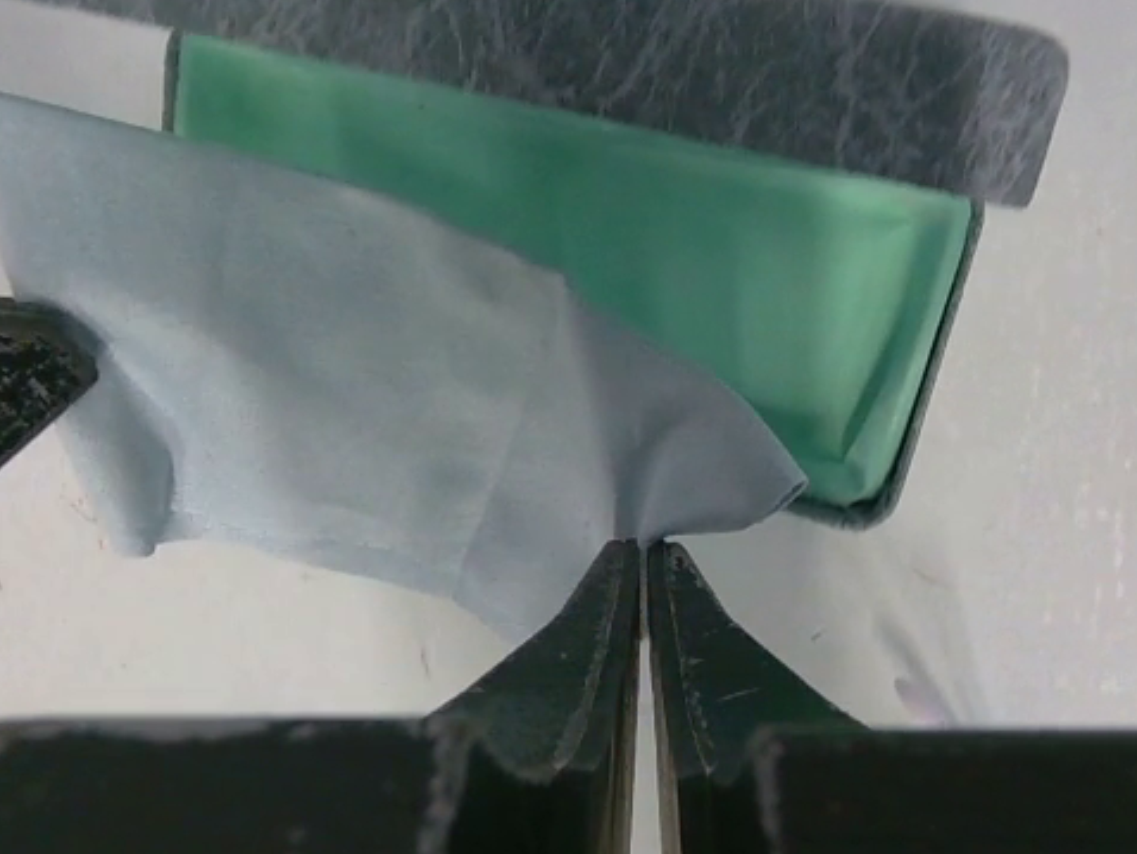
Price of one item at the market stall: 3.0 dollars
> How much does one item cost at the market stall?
3.0 dollars
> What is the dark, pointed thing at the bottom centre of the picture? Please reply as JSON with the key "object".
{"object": "gripper jaws"}
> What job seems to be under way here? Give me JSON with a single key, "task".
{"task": "handling a cloth with grippers beside an open container"}
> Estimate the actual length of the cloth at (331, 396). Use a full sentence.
The span of the cloth at (331, 396) along its longest direction is 10.6 cm.
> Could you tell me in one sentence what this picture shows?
A dark gripper pinches the edge of a greyish-blue cloth that partly covers an open, dark-edged container with a green interior on a pale surface.
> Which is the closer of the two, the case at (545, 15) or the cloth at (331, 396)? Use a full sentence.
Of the case at (545, 15) and the cloth at (331, 396), the camera is closer to the case.
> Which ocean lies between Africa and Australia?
The Indian Ocean
